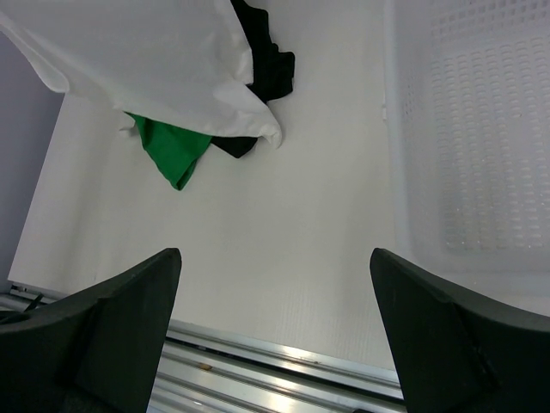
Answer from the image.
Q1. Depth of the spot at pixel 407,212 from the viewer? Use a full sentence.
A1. The distance from the camera to the spot at pixel 407,212 is 31.6 centimetres.

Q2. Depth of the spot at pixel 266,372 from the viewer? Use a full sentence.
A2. The distance from the camera to the spot at pixel 266,372 is 44.0 centimetres.

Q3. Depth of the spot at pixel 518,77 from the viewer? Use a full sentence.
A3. The distance from the camera to the spot at pixel 518,77 is 39.5 centimetres.

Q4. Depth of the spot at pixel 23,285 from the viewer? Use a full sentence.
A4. The distance from the camera to the spot at pixel 23,285 is 71.1 centimetres.

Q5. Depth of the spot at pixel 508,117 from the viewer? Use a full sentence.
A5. The distance from the camera to the spot at pixel 508,117 is 38.9 centimetres.

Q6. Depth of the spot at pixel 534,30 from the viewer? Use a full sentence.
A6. The distance from the camera to the spot at pixel 534,30 is 39.7 centimetres.

